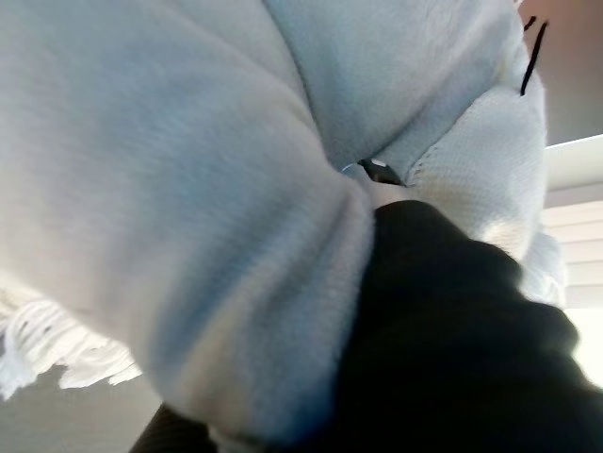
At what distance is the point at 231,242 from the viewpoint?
0.046 metres

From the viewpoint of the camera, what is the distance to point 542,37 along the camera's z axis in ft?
1.937

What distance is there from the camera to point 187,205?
1.83 inches

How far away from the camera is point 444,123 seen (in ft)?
0.259

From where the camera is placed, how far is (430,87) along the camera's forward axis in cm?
7.8

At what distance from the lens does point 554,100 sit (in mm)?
583
